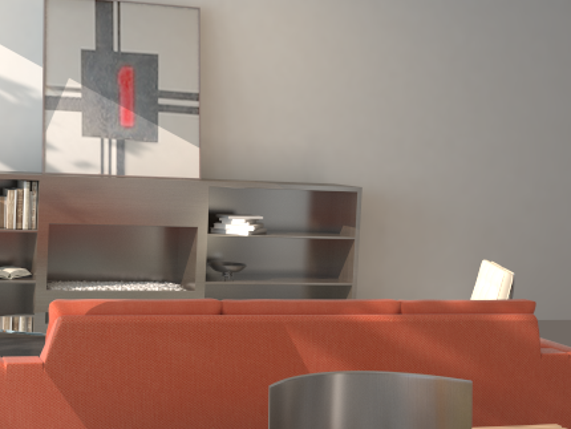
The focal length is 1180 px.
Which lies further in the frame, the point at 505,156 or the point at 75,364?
the point at 505,156

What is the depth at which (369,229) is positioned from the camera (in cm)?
999

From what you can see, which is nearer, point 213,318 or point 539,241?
point 213,318

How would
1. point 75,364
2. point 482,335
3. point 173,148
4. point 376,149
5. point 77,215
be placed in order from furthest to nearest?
point 376,149, point 173,148, point 77,215, point 482,335, point 75,364

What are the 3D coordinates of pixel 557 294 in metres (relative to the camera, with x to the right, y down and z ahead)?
(2.47, 0.72, 10.68)

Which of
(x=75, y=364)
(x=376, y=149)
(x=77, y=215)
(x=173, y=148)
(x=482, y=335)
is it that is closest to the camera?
(x=75, y=364)

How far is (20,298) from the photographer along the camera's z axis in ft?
29.1

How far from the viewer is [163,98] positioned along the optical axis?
9018mm

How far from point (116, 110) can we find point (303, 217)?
70.3 inches

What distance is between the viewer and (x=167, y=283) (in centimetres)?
871

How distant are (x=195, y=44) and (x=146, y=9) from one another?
46 cm

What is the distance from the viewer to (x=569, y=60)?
10.5 m

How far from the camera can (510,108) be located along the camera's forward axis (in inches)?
408

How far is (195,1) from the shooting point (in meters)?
9.32

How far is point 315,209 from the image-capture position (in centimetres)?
964

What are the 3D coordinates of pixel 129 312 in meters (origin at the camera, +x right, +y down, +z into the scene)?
(-0.58, 0.37, 4.41)

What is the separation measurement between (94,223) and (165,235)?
0.53 meters

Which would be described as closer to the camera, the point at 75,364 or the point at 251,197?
the point at 75,364

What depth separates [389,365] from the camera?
15.6ft

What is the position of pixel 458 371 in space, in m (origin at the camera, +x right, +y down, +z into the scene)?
(0.72, 0.65, 4.88)

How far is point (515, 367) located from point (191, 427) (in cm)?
141

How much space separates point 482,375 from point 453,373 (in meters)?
0.14

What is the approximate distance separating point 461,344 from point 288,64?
5.14 meters
